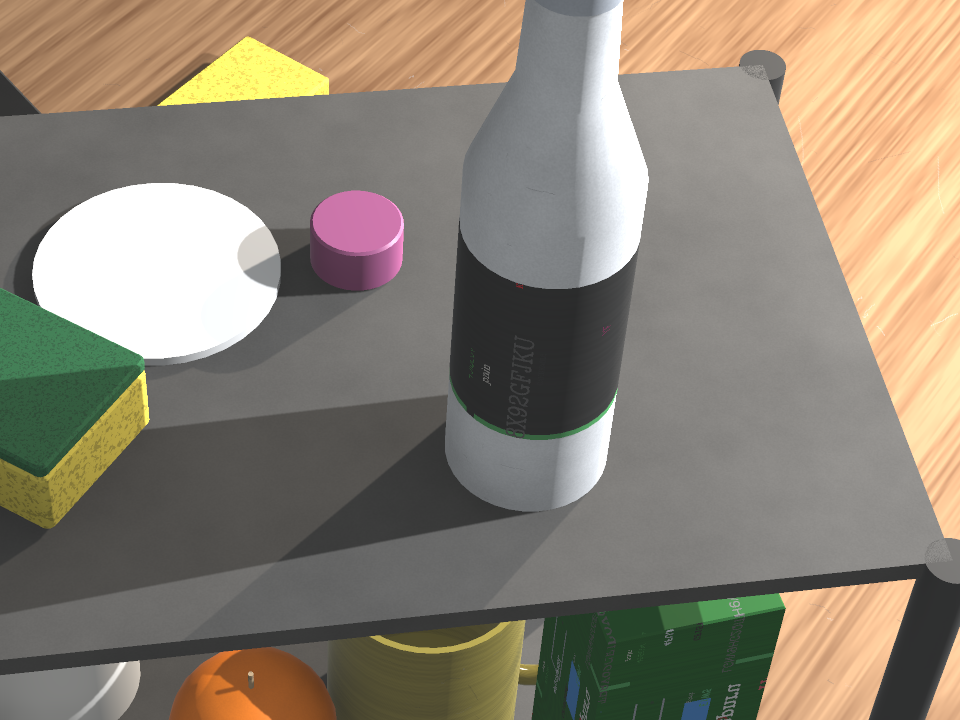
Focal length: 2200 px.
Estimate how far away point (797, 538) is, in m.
0.79
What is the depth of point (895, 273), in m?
1.31
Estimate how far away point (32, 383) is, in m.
0.77
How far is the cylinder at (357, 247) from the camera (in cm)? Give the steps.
Actual size ≈ 4.0 cm
Edge pixels: (357, 191), (357, 290)
Size in pixels = 290 − 191 = 99 px
Distance from the camera = focal length × actual size / size in pixels = 2200 × 4.0 / 99 = 88.9 cm
